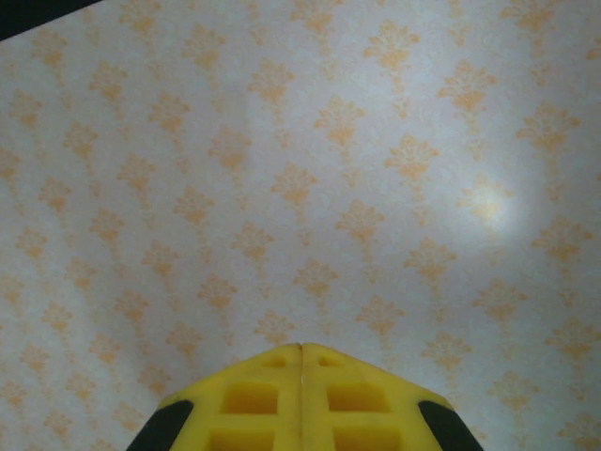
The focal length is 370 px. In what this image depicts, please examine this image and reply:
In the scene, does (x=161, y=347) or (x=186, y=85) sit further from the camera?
(x=161, y=347)

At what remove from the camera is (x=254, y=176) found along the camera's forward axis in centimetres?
46.7

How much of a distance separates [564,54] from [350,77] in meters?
0.22

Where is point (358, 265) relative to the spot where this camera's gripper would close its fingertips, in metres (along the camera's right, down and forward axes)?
(0.067, 0.019, 0.367)

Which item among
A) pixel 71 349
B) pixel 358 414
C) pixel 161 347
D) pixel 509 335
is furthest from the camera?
pixel 71 349

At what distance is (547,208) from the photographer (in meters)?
0.40

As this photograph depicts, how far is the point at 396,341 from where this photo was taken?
1.536 ft

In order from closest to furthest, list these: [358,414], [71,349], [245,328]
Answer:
[358,414], [245,328], [71,349]

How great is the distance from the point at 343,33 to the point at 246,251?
0.29 meters

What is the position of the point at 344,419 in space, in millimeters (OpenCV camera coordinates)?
(6, 32, 59)

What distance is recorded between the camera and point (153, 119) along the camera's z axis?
1.577 feet

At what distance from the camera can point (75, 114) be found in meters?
0.50

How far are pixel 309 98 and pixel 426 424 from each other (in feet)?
1.37

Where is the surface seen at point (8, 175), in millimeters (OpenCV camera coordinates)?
(-443, -71, 545)

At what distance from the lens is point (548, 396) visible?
0.44 meters

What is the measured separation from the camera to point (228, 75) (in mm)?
449

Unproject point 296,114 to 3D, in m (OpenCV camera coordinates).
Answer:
(-0.010, -0.130, 0.441)

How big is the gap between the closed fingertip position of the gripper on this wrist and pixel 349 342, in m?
0.41

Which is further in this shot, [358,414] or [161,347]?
[161,347]

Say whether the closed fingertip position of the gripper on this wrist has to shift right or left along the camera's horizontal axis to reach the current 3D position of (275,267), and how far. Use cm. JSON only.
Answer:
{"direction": "left", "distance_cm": 3.8}

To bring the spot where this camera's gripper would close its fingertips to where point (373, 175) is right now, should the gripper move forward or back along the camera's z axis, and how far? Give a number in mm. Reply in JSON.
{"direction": "forward", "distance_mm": 342}

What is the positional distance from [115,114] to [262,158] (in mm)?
214

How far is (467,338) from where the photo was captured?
0.45 m

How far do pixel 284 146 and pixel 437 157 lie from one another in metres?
0.18

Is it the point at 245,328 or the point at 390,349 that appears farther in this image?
the point at 245,328

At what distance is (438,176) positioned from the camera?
420 mm

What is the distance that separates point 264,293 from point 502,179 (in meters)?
0.32
